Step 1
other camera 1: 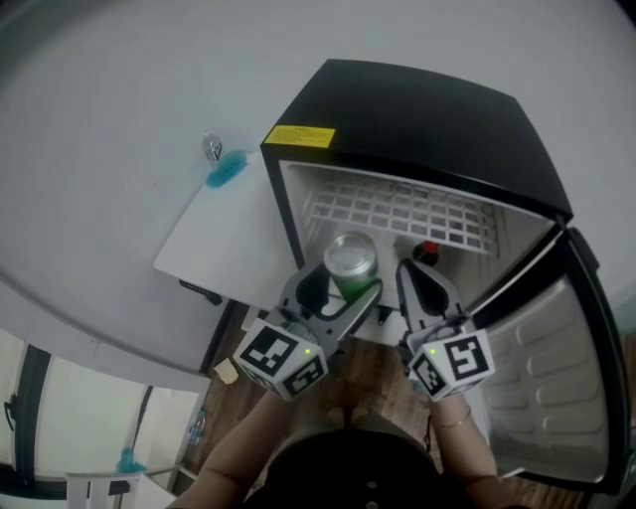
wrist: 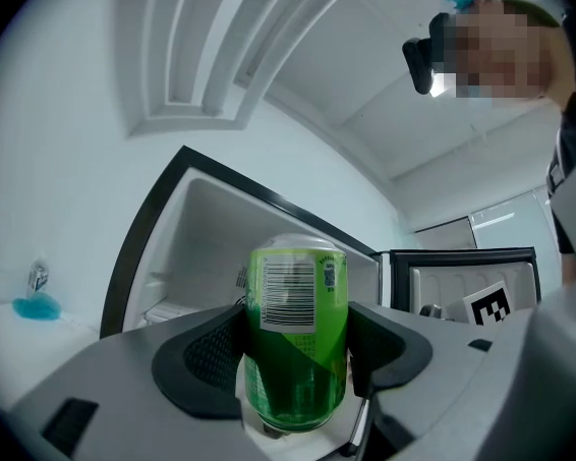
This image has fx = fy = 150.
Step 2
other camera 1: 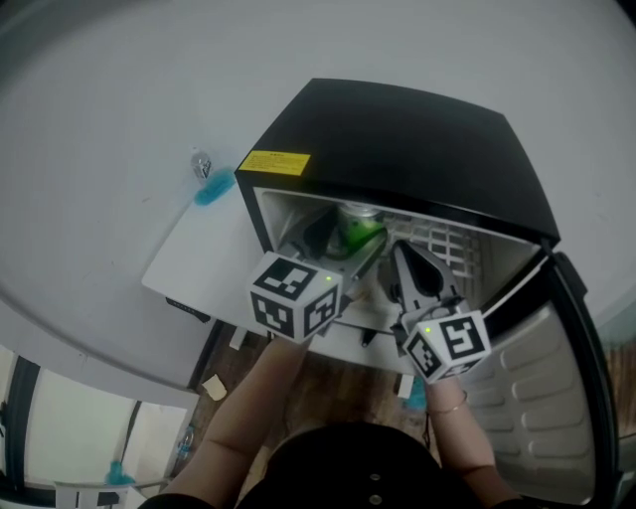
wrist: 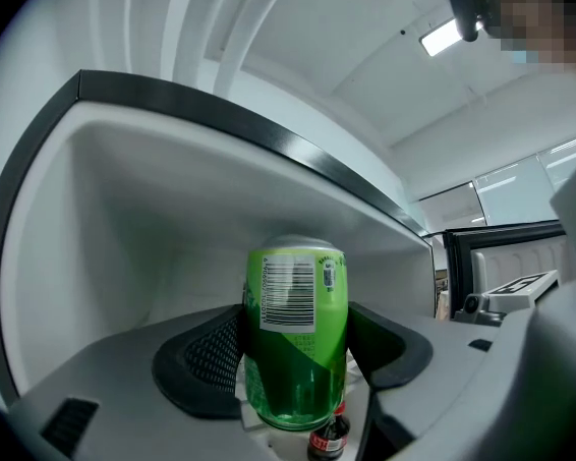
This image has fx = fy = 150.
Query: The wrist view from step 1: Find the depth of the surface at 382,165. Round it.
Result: 229 centimetres
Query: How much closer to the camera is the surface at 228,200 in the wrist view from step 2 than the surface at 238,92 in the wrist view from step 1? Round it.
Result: 90 centimetres
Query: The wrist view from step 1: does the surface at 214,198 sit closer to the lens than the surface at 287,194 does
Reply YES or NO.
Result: YES
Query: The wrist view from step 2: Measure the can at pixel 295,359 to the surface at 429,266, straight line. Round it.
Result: 25 centimetres
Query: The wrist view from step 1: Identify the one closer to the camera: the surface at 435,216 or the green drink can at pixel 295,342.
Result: the green drink can at pixel 295,342
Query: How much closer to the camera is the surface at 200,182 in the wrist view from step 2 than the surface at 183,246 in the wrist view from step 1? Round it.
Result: 18 centimetres
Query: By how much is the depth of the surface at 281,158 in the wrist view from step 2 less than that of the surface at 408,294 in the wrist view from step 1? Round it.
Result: 17 centimetres
